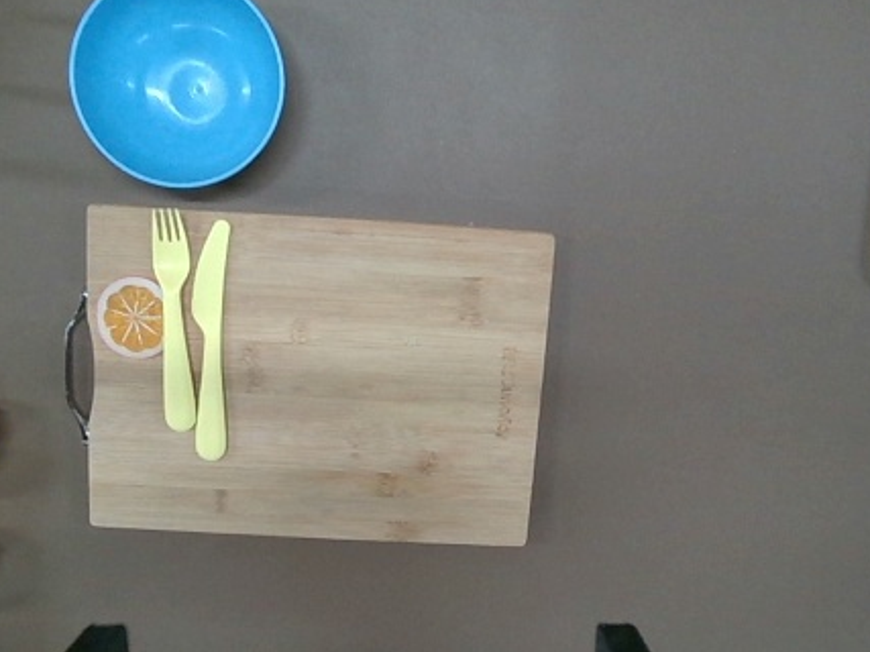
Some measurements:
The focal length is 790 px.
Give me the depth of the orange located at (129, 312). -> The camera is 558 mm from the orange located at (129, 312).
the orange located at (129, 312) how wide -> About 45 mm across.
